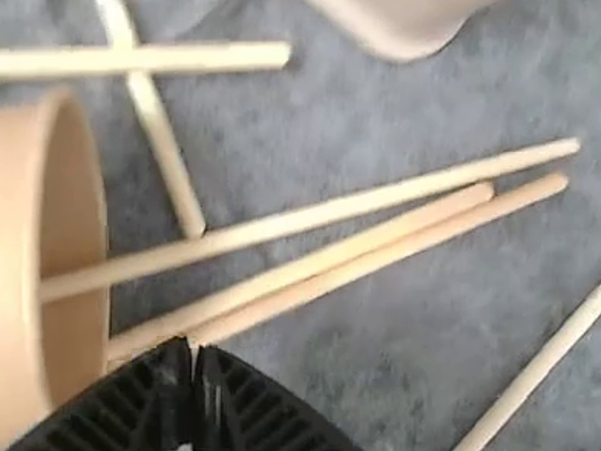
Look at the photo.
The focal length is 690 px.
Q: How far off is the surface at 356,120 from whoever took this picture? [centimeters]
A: 19.6
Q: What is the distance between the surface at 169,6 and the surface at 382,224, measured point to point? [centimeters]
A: 8.2
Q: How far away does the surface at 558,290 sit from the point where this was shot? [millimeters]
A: 212
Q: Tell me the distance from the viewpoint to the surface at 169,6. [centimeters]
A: 18.2
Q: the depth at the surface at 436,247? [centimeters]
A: 20.3
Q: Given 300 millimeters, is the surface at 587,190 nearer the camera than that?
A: Yes.
